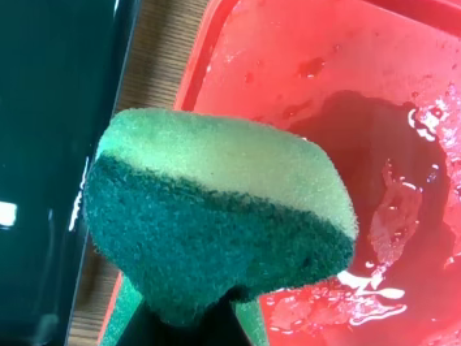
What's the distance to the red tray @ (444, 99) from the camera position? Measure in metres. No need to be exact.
0.24 m
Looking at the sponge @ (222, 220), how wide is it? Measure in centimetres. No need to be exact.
5 cm
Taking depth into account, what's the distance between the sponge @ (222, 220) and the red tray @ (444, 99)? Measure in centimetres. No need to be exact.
23 cm
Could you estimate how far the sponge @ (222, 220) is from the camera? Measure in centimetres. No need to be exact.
7 cm
